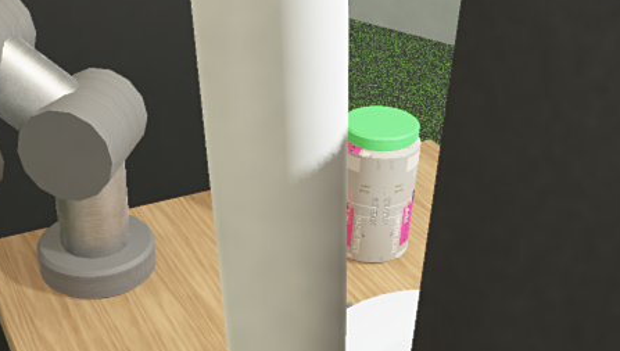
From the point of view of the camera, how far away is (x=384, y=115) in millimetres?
899

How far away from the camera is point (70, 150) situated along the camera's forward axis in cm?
77.4

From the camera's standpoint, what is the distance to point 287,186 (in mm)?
310

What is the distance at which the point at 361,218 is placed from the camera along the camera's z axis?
0.897m

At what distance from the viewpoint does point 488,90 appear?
43.5cm

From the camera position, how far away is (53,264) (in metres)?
0.840
